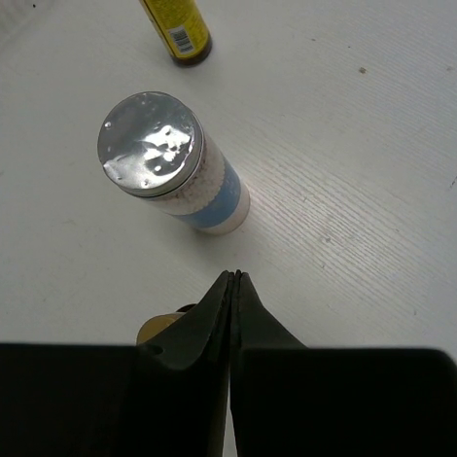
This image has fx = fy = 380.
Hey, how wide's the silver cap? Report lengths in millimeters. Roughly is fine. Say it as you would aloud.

fifty-seven millimetres

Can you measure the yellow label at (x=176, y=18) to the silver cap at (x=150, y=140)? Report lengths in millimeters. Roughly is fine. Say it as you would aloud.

one hundred seventy-two millimetres

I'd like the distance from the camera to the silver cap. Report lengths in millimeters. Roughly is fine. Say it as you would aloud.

two hundred three millimetres

